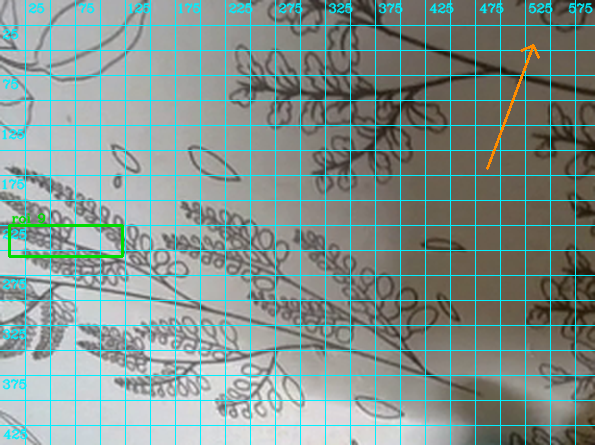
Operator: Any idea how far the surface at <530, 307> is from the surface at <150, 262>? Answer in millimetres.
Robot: 52 mm or so.
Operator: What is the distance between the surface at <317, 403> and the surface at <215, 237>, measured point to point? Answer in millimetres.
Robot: It's about 26 mm.
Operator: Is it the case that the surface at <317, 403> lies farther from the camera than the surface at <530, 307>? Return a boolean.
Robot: true
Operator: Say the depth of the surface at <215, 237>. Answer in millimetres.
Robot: 103 mm.
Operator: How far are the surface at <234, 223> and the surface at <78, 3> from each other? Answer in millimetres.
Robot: Looks like 31 mm.
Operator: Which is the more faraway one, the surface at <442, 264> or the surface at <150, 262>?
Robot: The farther one is the surface at <150, 262>.
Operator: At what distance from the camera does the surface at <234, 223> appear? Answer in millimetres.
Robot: Approximately 100 mm.
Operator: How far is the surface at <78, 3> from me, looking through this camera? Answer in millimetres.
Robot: Looks like 96 mm.
